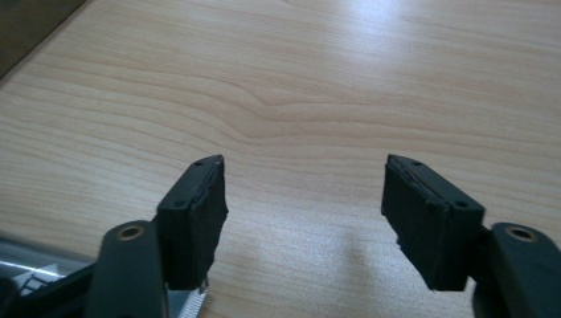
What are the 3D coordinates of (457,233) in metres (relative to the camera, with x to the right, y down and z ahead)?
(0.042, 0.017, 0.067)

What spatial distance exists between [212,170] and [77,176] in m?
0.109

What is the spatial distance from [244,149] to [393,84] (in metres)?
0.103

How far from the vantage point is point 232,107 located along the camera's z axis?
0.173 metres

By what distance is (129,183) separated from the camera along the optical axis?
149 millimetres

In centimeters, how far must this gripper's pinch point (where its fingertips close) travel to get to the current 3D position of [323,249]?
3.9

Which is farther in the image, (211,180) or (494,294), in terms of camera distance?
(211,180)

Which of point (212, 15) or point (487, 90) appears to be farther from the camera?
point (212, 15)

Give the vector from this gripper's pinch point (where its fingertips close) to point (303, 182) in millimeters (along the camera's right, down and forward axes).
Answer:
(3, 3, 35)

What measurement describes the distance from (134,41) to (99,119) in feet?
0.239

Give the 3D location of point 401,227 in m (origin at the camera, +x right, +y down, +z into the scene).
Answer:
(0.038, 0.021, 0.088)

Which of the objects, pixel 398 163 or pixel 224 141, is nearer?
pixel 398 163

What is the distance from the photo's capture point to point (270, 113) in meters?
0.170

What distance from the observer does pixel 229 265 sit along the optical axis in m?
0.128

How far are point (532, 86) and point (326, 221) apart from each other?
160mm

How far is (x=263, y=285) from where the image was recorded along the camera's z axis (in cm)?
12.3

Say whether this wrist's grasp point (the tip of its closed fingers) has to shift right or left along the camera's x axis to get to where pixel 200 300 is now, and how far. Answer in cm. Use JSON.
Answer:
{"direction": "left", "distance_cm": 4.1}

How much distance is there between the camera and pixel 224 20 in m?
0.219

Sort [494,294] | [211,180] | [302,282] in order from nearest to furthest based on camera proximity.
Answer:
[494,294], [211,180], [302,282]

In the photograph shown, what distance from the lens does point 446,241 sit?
0.067 meters

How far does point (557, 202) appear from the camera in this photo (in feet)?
0.458

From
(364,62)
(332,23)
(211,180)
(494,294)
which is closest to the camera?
(494,294)

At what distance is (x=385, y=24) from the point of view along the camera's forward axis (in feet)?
0.693

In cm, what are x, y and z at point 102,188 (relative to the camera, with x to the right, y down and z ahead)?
(-9.2, 1.5, 14.8)

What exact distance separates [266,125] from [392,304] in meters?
0.108

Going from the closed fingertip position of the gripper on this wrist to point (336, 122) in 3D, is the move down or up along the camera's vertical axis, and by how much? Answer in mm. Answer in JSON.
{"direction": "up", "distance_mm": 30}

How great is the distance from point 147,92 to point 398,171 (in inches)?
6.29
